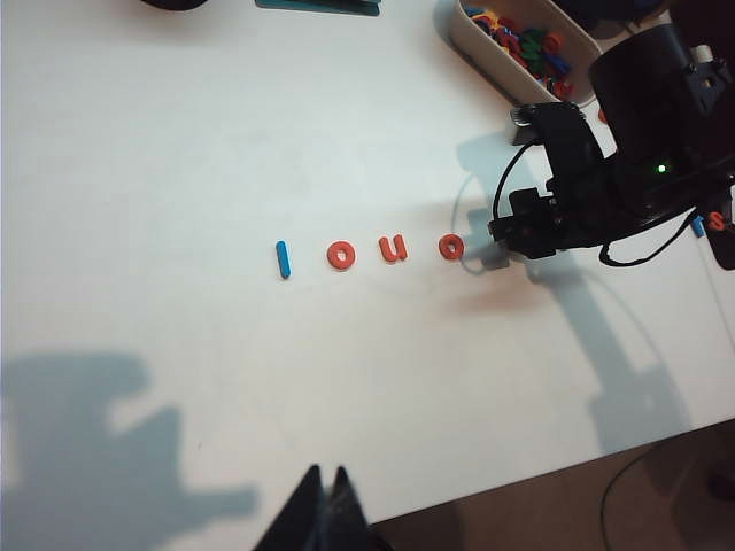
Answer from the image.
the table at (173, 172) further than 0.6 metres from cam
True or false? false
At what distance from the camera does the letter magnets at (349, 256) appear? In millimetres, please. 460
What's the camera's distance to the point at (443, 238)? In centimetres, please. 50.0
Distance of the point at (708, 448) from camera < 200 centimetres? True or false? true
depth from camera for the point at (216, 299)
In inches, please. 16.3
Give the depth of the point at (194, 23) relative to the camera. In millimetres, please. 479
